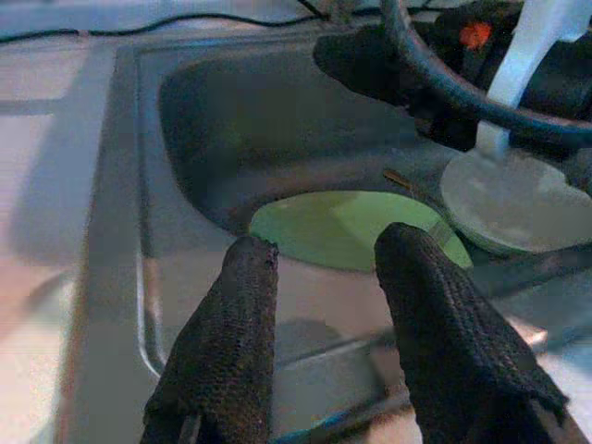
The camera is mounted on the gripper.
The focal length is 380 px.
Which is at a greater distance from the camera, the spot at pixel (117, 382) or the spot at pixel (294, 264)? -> spot at pixel (294, 264)
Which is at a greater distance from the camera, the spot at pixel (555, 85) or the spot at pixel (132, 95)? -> spot at pixel (132, 95)
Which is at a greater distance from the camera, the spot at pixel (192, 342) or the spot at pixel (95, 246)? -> spot at pixel (95, 246)
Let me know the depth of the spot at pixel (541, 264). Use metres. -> 0.137
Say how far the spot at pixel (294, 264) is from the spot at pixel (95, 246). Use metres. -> 0.077
